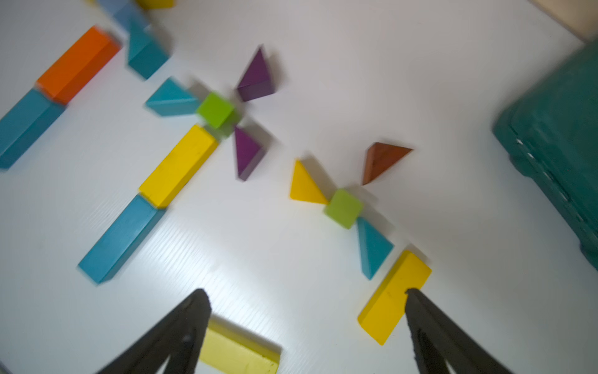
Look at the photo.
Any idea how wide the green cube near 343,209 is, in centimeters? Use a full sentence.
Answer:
The green cube near 343,209 has a width of 3.1 centimeters.
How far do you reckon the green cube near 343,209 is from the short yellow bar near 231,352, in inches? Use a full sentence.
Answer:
The direct distance between the green cube near 343,209 and the short yellow bar near 231,352 works out to 6.9 inches.
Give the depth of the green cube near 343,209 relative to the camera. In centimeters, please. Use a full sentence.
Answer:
The green cube near 343,209 sits 21.4 centimeters from the camera.
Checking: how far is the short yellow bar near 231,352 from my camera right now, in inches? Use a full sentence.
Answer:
The short yellow bar near 231,352 has a depth from the camera of 8.3 inches.
